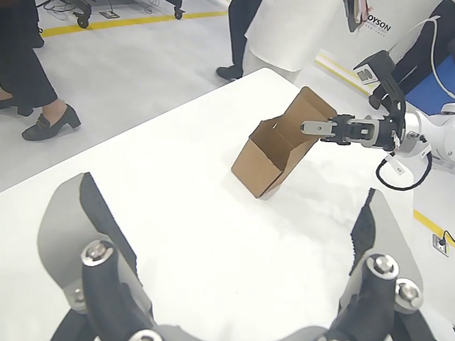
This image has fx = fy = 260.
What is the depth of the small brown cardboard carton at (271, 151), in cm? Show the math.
Physical size ≈ 19.9 cm
Opposite edges: (244, 185), (318, 96)
Size in the image = sqrt((318 - 244)^2 + (185 - 96)^2) = 116 px
Distance from the camera = focal length * physical size / size in the image = 260 * 19.9 / 116 = 44.6 cm
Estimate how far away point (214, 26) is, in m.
2.652
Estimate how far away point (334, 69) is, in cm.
302.4
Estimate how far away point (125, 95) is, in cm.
146.0
